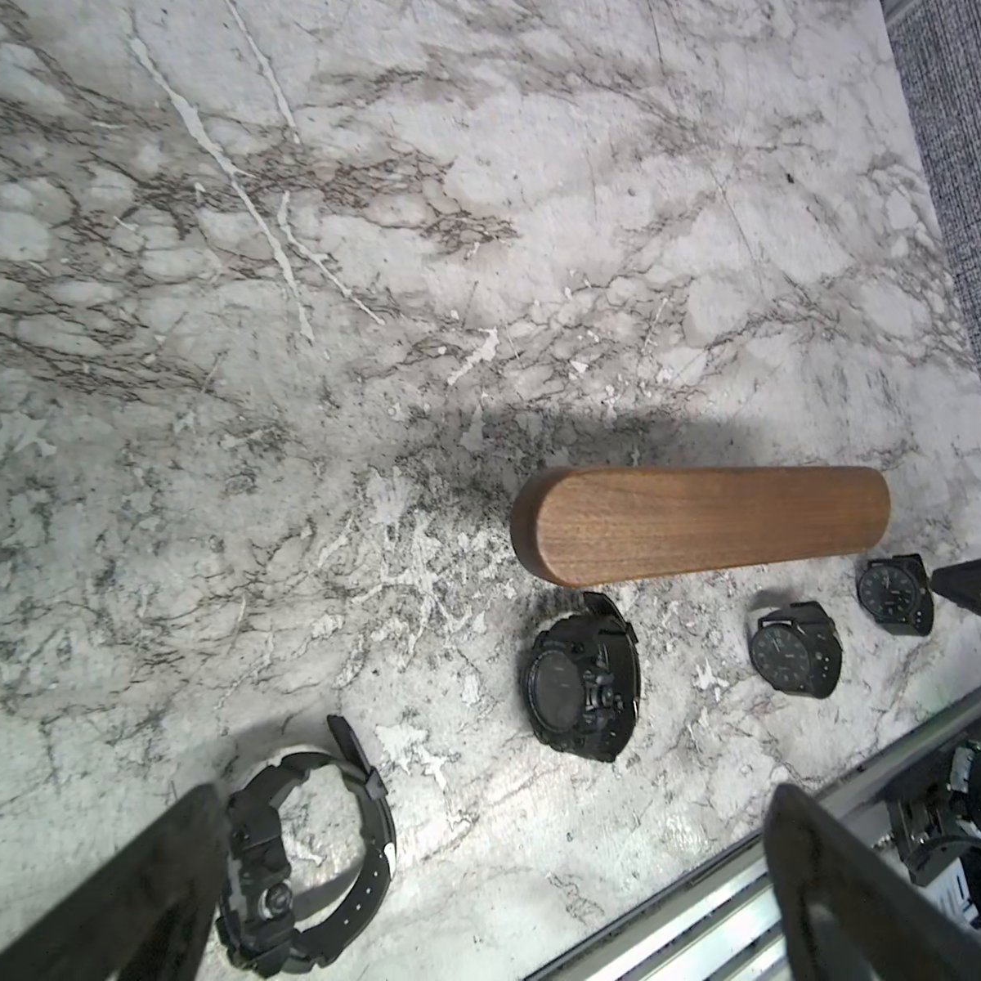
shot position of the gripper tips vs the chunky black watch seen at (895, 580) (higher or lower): Lower.
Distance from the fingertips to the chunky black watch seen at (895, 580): 45 centimetres.
